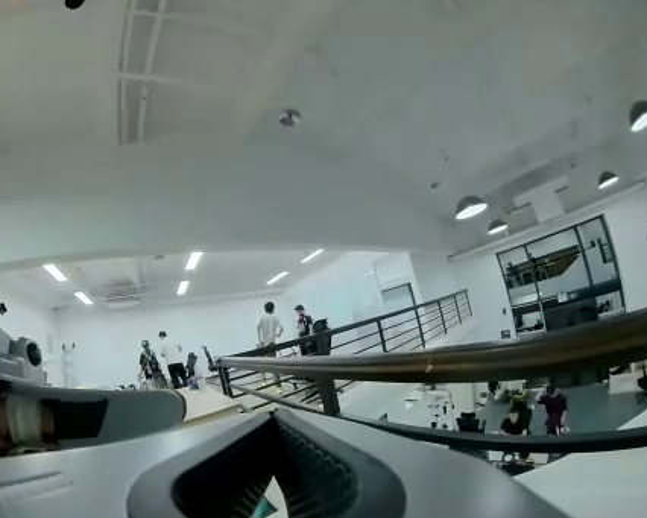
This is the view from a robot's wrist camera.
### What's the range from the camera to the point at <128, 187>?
Roughly 5.9 feet from the viewpoint.

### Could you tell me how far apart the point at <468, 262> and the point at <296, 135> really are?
About 21.2 feet.

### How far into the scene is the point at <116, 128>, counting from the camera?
About 5.5 feet.

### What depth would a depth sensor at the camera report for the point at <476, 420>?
I'd say 12.4 feet.

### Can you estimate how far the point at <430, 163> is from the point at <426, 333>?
Roughly 11.2 feet.

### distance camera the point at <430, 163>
I'd say 13.4 feet.

